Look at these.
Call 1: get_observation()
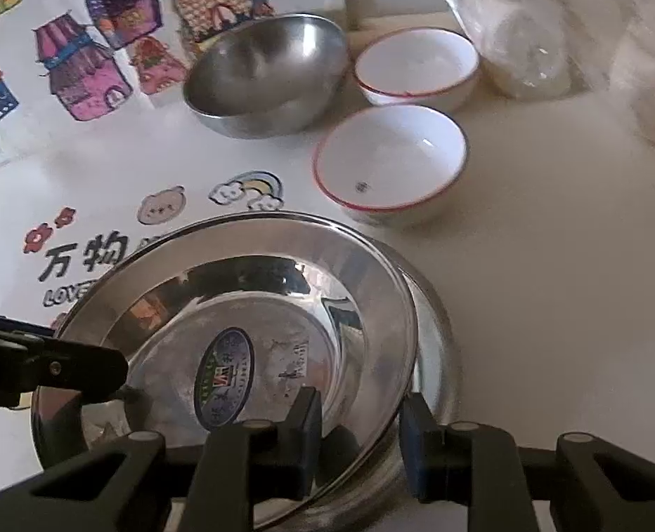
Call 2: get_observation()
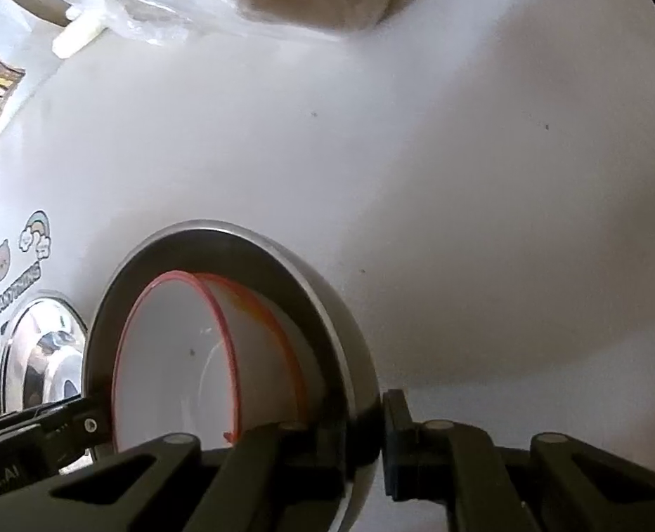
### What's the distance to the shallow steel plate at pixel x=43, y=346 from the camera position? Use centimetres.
31.6

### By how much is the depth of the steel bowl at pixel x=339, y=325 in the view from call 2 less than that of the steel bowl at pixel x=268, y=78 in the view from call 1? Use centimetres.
25.1

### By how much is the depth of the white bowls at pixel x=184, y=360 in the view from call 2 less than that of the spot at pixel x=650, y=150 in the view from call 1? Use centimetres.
11.9

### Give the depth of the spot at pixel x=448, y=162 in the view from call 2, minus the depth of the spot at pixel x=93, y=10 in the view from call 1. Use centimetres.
-16.8

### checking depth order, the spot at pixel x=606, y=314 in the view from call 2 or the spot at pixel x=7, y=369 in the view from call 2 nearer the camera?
spot at pixel x=606, y=314 in the view from call 2

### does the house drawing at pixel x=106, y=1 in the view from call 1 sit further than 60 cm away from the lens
No

